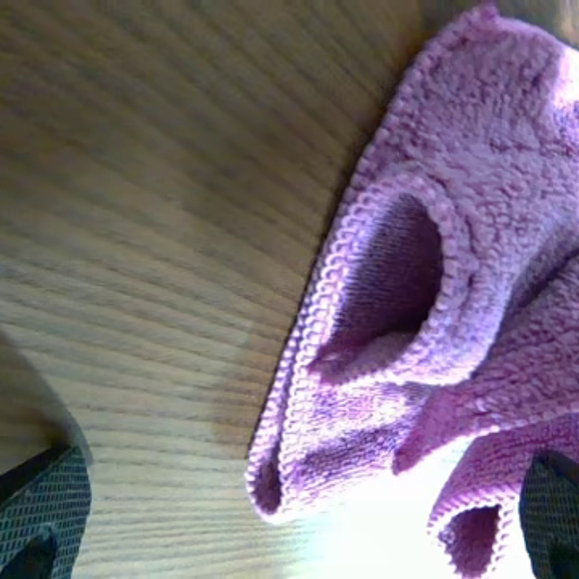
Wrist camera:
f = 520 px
Q1. Before approaching the fleecy cloth at (509, 182), how far must I move horizontally and vertically to be lined up?
A1. You'd go 41 millimeters right and 47 millimeters up.

Q2. In this picture, how far from the camera is the fleecy cloth at (509, 182)?
A2. 100 millimeters.

